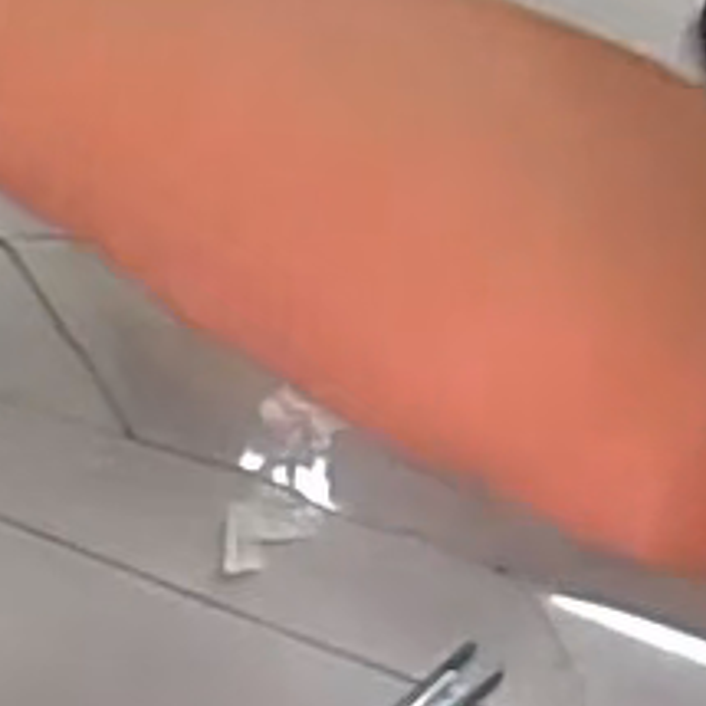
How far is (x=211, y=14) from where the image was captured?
0.317 m

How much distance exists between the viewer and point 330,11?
0.332 meters

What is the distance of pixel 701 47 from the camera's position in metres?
0.834

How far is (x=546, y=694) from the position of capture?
68.7 cm

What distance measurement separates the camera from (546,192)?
0.333 meters

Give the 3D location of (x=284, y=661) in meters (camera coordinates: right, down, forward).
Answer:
(-0.026, 0.114, 0.687)

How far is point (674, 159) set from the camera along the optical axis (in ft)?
1.139

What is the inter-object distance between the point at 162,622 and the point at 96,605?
2.6 centimetres

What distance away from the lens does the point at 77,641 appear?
0.683m

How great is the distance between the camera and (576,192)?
1.098 feet

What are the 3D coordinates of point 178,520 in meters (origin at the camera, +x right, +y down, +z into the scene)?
(-0.067, 0.064, 0.710)

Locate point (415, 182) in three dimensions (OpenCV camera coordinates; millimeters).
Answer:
(11, -30, 329)

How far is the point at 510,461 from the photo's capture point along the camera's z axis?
1.152ft
